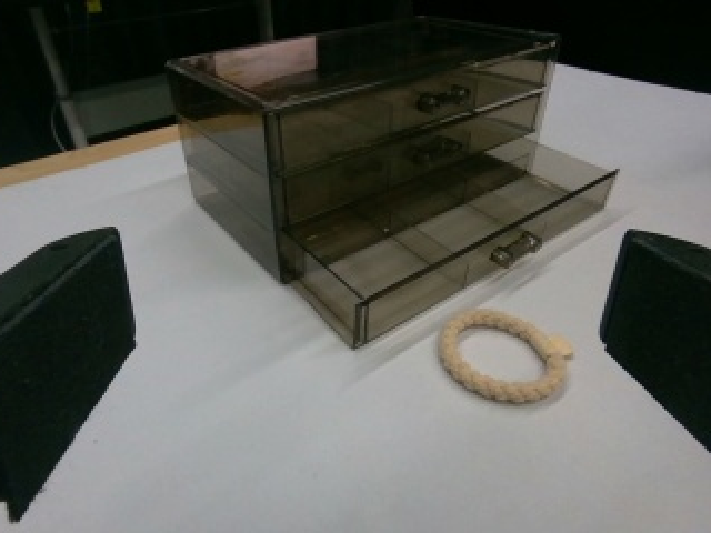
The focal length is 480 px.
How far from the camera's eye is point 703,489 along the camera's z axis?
18.5 cm

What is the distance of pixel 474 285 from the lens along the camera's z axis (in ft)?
0.940

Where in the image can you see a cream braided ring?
(503, 354)

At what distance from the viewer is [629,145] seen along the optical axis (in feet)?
1.475

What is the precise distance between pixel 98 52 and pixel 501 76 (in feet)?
5.989

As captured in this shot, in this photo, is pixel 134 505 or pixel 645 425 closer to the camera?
pixel 134 505

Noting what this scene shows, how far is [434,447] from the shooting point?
199 mm

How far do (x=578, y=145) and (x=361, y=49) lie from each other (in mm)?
221

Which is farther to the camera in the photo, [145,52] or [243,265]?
[145,52]

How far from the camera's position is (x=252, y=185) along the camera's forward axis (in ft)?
0.860

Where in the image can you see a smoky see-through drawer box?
[361,123]

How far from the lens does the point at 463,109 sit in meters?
0.311

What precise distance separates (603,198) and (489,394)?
0.201m

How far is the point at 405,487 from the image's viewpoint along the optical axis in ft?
0.609

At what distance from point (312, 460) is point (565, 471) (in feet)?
0.325

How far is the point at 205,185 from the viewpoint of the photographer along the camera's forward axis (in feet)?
1.080

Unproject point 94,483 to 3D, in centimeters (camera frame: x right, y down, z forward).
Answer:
(-10.4, 8.6, 18.6)

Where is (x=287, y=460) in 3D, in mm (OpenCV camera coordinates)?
(-28, 79, 194)

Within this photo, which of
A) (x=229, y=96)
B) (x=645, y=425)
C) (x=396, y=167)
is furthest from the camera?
(x=396, y=167)
